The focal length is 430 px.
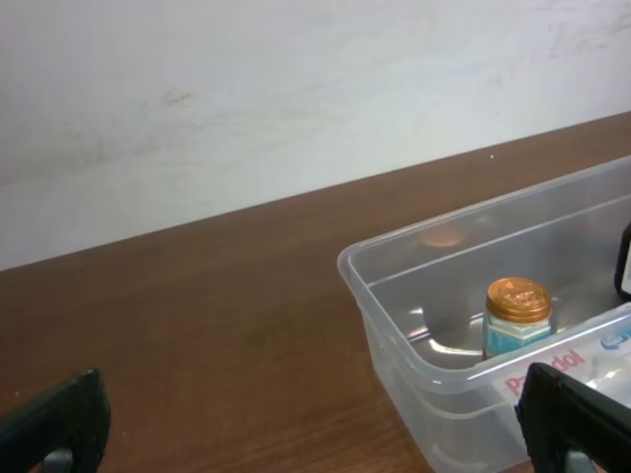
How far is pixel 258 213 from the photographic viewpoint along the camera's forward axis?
60.5 centimetres

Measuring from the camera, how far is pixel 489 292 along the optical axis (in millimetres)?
290

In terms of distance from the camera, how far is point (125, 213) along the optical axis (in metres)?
0.598

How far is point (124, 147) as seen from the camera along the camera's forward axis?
55.8cm

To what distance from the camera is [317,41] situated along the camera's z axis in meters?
0.550

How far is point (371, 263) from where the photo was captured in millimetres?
292

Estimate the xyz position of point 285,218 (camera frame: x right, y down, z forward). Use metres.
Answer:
(-0.040, -0.024, 0.576)

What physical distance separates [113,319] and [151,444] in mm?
182

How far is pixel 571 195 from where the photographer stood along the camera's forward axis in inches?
12.63

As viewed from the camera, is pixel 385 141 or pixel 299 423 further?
pixel 385 141

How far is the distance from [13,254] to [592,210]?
691 mm

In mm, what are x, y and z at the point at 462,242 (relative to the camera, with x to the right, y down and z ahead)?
(107, 4, 311)

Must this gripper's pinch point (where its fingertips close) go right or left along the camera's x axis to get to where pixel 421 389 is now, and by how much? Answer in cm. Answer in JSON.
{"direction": "right", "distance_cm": 4.9}

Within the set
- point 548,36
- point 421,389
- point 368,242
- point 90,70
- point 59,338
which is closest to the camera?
point 421,389

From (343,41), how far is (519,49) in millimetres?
264

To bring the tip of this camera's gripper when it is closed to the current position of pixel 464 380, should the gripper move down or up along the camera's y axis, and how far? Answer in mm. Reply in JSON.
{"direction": "down", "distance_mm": 28}

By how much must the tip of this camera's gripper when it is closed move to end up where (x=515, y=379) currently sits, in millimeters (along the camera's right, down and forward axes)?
(92, 31, 98)

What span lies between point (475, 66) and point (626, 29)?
247mm

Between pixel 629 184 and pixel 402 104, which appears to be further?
pixel 402 104

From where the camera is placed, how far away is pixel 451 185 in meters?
0.569

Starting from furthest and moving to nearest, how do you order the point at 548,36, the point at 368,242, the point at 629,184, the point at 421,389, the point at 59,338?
1. the point at 548,36
2. the point at 59,338
3. the point at 629,184
4. the point at 368,242
5. the point at 421,389

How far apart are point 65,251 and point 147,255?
5.73 inches

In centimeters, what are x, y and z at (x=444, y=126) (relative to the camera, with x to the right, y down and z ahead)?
(19.4, -16.5, 63.9)

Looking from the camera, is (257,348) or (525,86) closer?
(257,348)

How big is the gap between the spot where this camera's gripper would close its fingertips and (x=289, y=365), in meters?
0.255

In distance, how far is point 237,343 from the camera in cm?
37.6

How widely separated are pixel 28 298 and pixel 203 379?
12.19 inches
